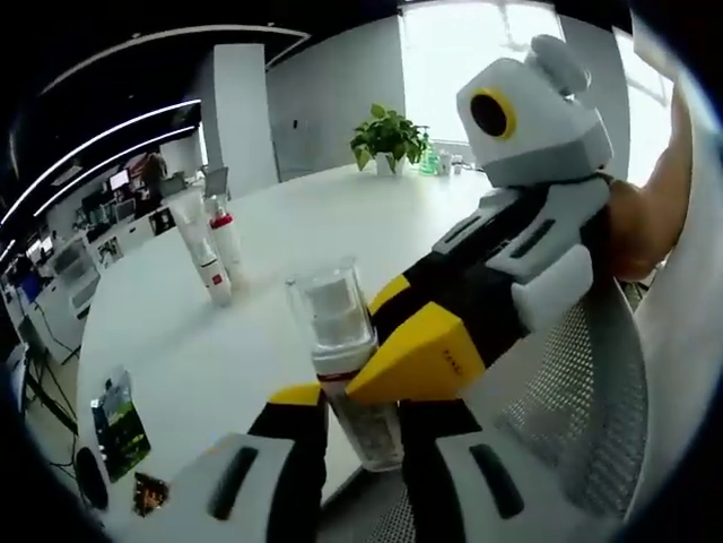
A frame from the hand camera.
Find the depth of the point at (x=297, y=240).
20.9 in
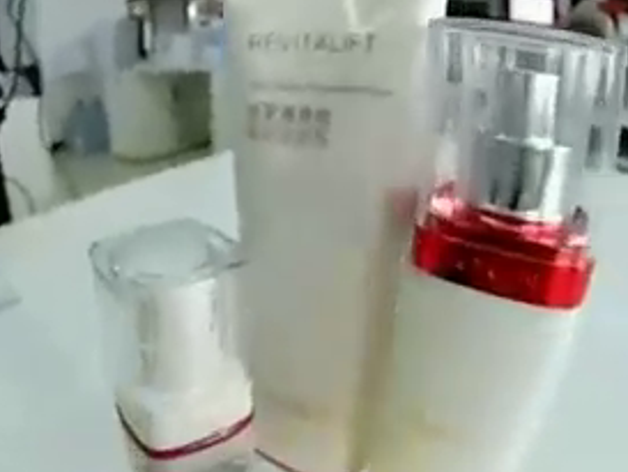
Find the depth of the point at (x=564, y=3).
143.5 in
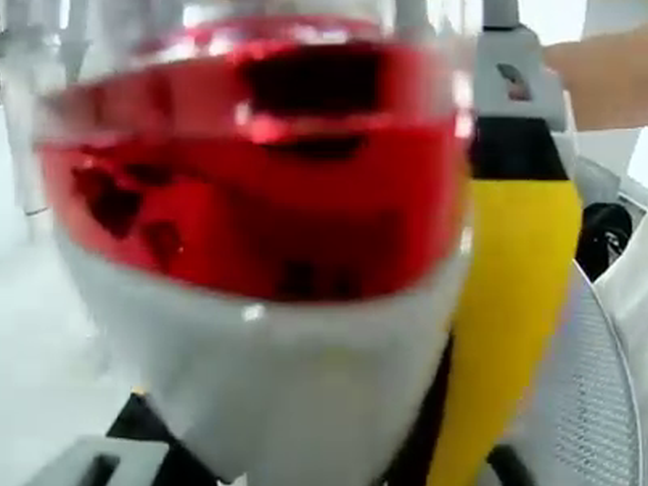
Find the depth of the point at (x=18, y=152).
8.7 in
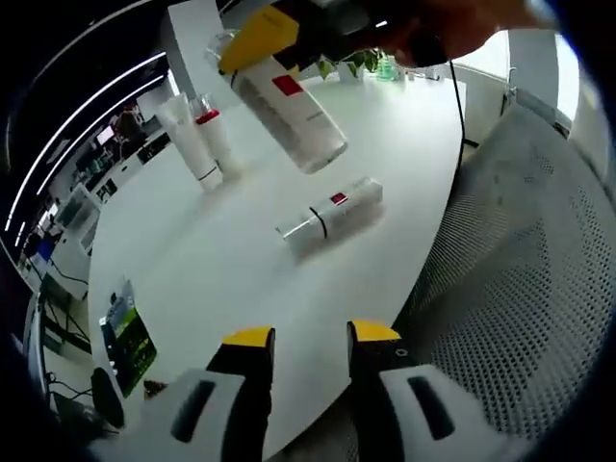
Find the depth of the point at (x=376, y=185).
8.4 in
